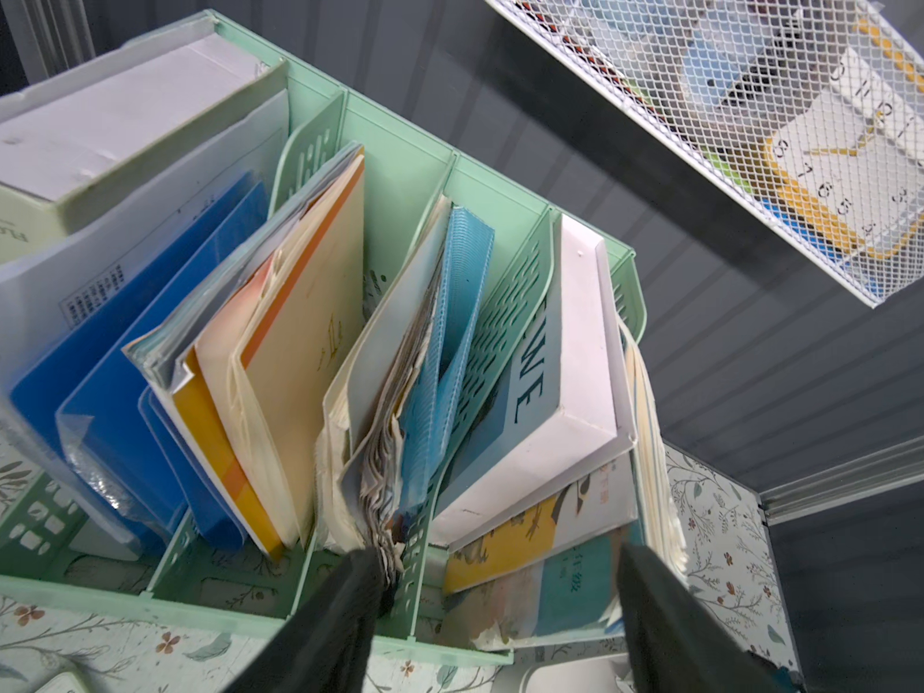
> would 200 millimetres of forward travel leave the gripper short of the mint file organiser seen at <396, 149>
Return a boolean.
true
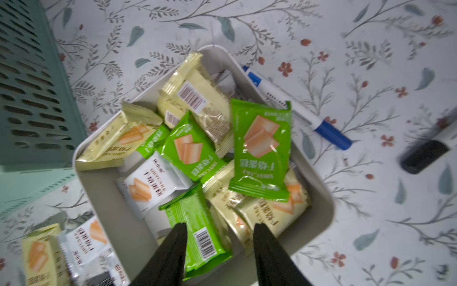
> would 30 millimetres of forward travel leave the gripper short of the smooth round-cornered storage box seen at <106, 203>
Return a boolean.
true
